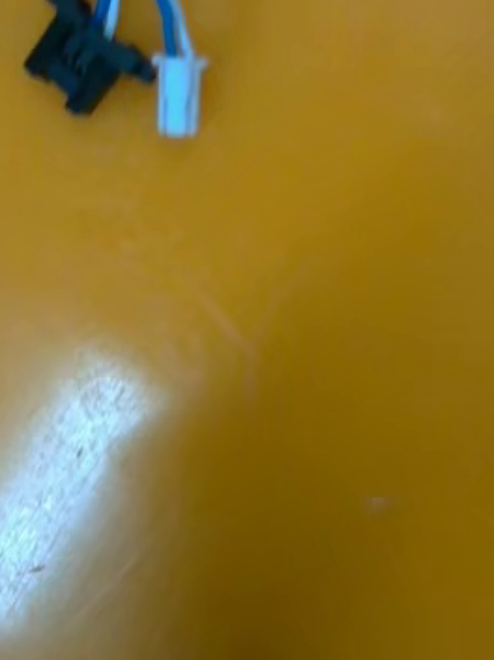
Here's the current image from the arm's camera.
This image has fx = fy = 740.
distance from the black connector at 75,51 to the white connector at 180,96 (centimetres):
1.3
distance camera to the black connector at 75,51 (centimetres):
8.5
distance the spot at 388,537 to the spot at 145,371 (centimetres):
3.8
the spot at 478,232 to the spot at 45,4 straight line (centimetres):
5.6
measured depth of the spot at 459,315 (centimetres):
8.7
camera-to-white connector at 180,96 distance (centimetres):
8.2
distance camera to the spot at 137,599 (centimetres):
10.2
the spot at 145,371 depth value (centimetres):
9.5
